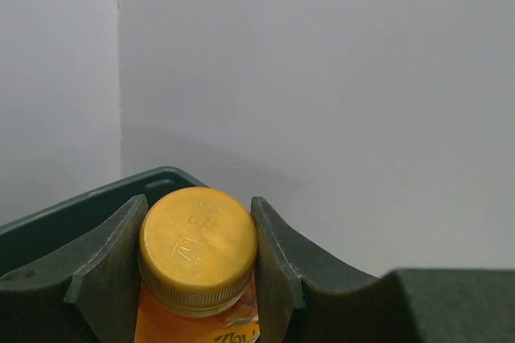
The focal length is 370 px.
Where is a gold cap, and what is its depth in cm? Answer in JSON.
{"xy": [197, 235], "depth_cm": 11.9}
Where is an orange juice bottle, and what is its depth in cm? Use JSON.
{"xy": [197, 328], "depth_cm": 12.6}
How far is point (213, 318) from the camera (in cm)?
12.6
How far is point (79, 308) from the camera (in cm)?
7.2
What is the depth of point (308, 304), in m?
0.054
